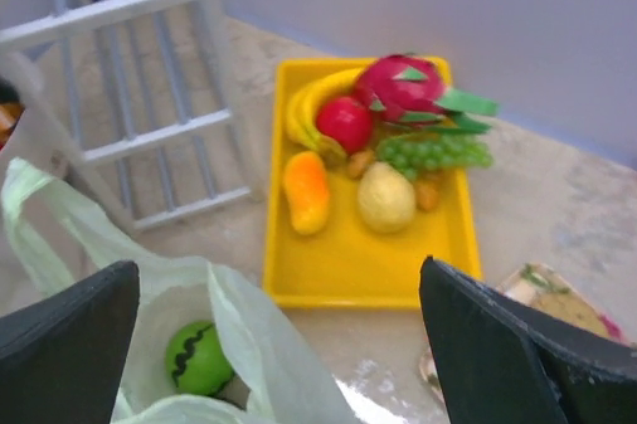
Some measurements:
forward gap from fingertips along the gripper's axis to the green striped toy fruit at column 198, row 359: 11.2 cm
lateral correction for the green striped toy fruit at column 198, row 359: Left
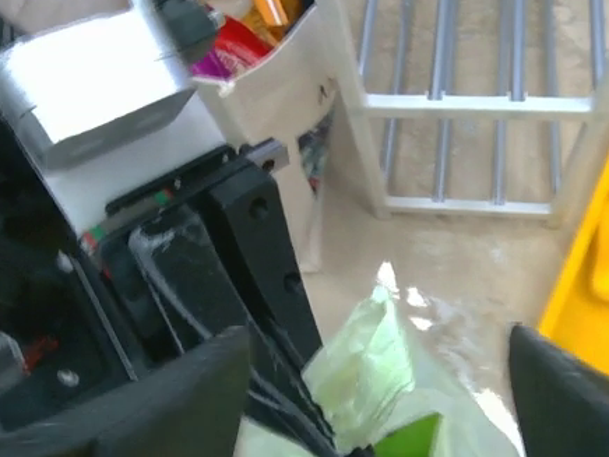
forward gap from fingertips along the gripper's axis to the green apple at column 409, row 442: 7.1 cm
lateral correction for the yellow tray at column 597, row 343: Right
